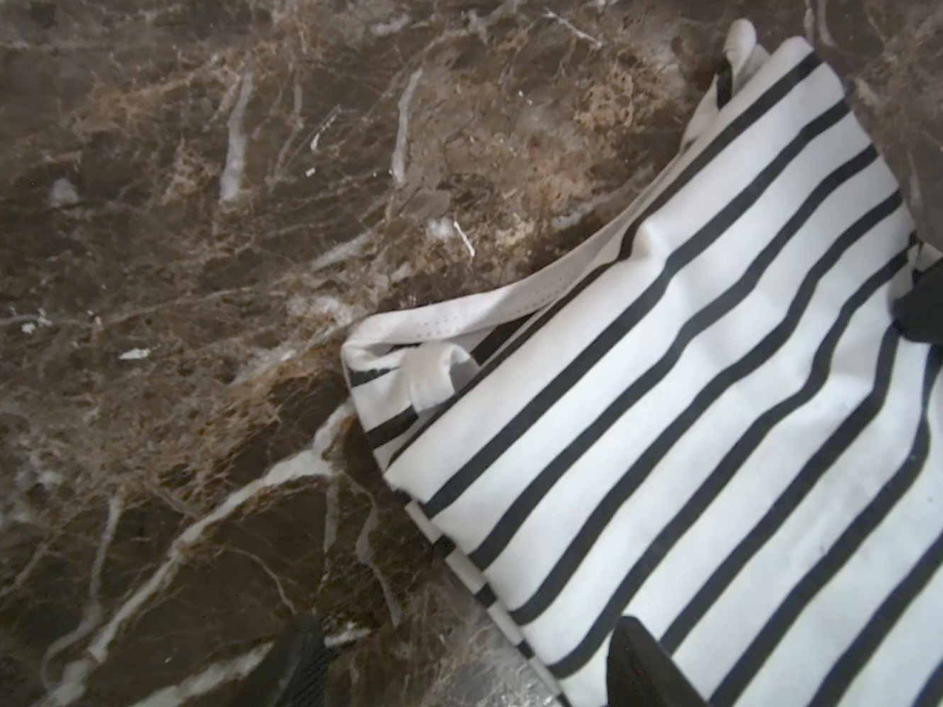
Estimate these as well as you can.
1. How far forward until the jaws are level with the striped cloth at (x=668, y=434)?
5.6 cm
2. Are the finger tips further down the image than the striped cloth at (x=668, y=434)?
yes
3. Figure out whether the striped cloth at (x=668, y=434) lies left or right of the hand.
right
